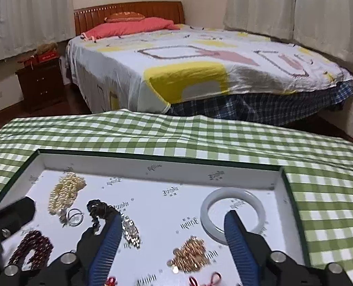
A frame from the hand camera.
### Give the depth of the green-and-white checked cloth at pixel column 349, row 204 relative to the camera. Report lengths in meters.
0.205 meters

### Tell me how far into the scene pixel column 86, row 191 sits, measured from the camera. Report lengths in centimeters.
23.5 centimeters

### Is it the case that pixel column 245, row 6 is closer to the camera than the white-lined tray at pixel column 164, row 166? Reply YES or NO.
NO

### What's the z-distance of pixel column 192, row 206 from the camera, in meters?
0.217 meters

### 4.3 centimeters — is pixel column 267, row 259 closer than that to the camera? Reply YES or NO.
NO

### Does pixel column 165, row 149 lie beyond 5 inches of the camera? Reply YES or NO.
YES

